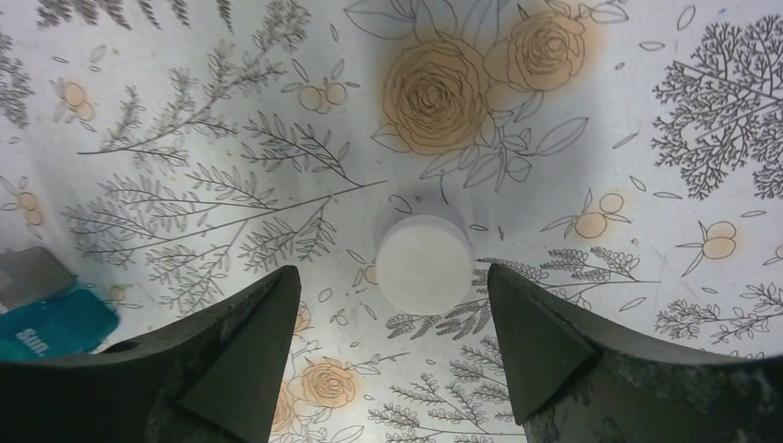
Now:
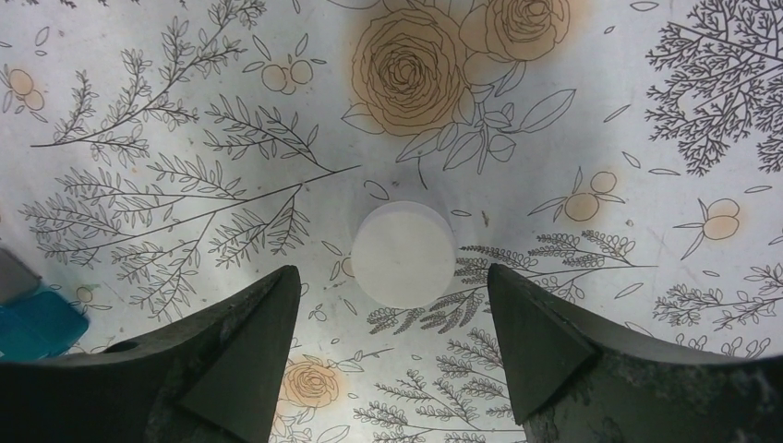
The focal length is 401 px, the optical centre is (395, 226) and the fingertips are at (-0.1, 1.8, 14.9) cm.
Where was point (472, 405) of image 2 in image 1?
[482, 409]
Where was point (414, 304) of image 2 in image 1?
[431, 311]
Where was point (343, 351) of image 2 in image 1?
[361, 354]
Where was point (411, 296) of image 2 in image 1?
[429, 304]
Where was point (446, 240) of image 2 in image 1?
[464, 252]
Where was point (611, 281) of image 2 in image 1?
[616, 295]
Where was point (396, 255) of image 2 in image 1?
[418, 265]
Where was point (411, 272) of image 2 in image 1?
[432, 281]
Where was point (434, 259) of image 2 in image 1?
[452, 270]
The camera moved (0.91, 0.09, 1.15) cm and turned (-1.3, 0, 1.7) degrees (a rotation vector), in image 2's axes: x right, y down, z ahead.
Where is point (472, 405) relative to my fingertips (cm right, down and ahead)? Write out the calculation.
In image 1: (482, 409)
Lens distortion: small
Corrected for the turn = (482, 409) rotated by (1.3, 0, -1.7) degrees = (486, 395)
Shift in x = 486 - 472 = 14 px
Pixels from centre = 486 - 395 = 91 px
Depth = (focal length * move right - pixels from centre * move ahead) / shift = (401 * 0.91 - 91 * 1.15) / 14 = (364.91 - 104.65) / 14 = 260.26 / 14 = 18.6 cm
Right of the camera = (x - centre x) * depth / focal length = (472 - 395) * 18.6 / 401 = 3.6 cm
Down from the camera = (y - centre y) * depth / focal length = (405 - 226) * 18.6 / 401 = 8.3 cm
From the fingertips = (right, down, depth) - fingertips = (3.6, 8.3, 18.6) - (-0.1, 1.8, 14.9) = (3.7, 6.5, 3.7) cm
Between the fingers? no
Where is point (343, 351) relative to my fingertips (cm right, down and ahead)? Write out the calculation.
In image 1: (361, 354)
Lens distortion: small
Corrected for the turn = (361, 354) rotated by (1.3, 0, -1.7) degrees = (365, 345)
Shift in x = 365 - 343 = 22 px
Pixels from centre = 365 - 395 = -30 px
Depth = (focal length * move right - pixels from centre * move ahead) / shift = (401 * 0.91 - (-30) * 1.15) / 22 = (364.91 - (-34.5)) / 22 = 399.41 / 22 = 18.2 cm
Right of the camera = (x - centre x) * depth / focal length = (343 - 395) * 18.2 / 401 = -2.4 cm
Down from the camera = (y - centre y) * depth / focal length = (351 - 226) * 18.2 / 401 = 5.7 cm
From the fingertips = (right, down, depth) - fingertips = (-2.4, 5.7, 18.2) - (-0.1, 1.8, 14.9) = (-2.3, 3.9, 3.3) cm
Between the fingers? no
